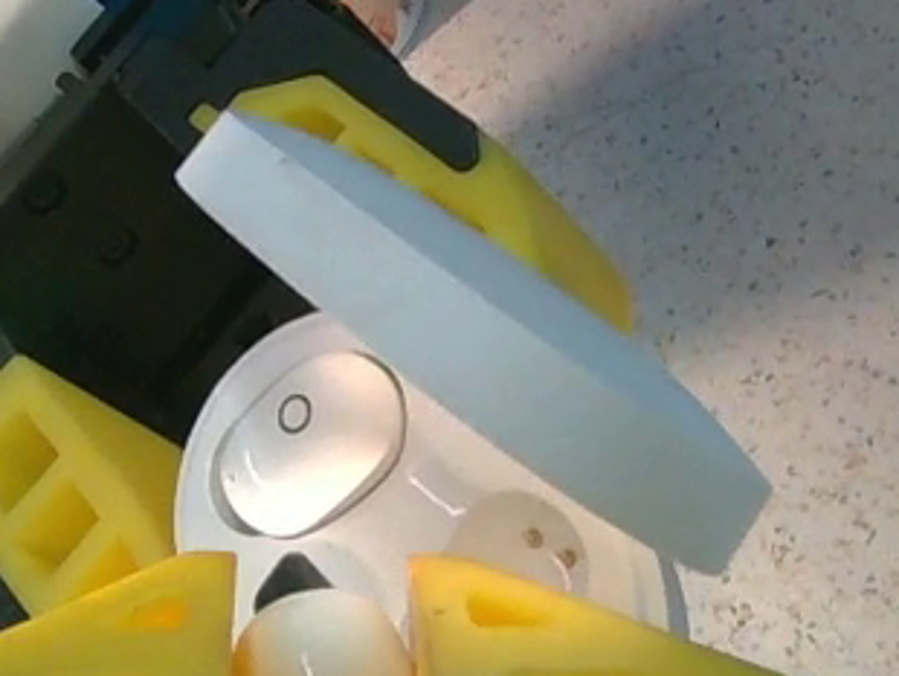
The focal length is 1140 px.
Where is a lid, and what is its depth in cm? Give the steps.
Pixel: (523, 367)
Edge pixels: (205, 142), (750, 522)
Size in the image = √((750 - 205)² + (522 - 142)²) = 664 px
Actual size ≈ 5.5 cm
Depth = focal length × actual size / size in the image = 1140 × 5.5 / 664 = 9.4 cm
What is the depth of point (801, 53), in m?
0.396
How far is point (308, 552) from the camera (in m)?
0.112
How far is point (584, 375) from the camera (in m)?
0.089
